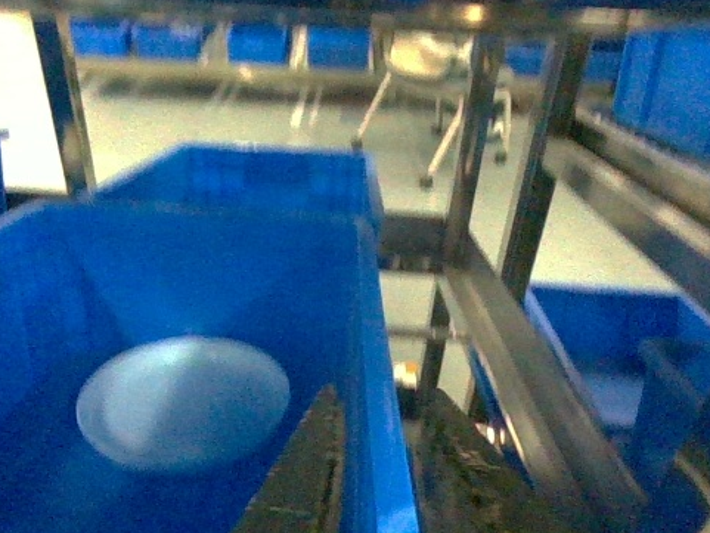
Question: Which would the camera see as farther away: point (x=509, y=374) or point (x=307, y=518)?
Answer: Point (x=509, y=374)

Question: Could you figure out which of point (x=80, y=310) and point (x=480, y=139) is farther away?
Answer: Point (x=480, y=139)

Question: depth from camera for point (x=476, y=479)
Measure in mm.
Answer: 78 mm

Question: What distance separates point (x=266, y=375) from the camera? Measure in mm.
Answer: 560 mm

